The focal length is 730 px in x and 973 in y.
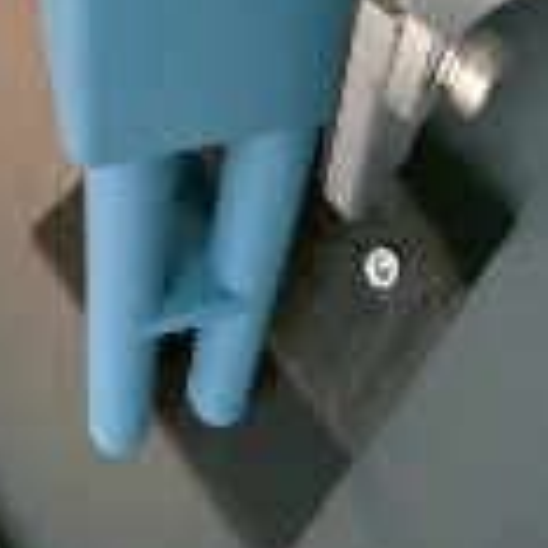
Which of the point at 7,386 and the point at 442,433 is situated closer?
the point at 442,433

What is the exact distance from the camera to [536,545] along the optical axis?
0.235 metres

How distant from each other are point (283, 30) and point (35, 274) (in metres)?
0.203

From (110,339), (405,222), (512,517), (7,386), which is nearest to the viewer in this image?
(405,222)

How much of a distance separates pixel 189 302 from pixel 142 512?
0.124 m

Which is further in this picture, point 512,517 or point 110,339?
point 512,517

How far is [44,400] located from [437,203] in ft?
0.601

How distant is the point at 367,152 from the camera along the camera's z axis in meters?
0.129

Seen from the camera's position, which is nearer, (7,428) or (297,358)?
(297,358)

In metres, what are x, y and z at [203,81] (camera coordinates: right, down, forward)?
(-0.013, -0.027, 0.136)

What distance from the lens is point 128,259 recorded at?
17.3 centimetres

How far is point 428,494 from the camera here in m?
0.246

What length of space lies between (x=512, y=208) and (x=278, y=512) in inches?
3.91

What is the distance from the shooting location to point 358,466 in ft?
0.836

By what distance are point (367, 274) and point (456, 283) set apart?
73 millimetres

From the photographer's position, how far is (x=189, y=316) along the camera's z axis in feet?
0.644

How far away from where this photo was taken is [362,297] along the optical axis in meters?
0.238

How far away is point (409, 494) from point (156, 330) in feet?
0.330

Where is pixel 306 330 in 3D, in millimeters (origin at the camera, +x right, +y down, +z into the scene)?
(10, 13, 248)

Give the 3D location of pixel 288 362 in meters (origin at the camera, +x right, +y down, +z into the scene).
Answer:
(0.004, 0.022, 0.253)

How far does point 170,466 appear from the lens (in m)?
0.288

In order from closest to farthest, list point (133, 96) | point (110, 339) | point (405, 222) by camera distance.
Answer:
1. point (133, 96)
2. point (405, 222)
3. point (110, 339)

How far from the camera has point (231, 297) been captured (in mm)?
200
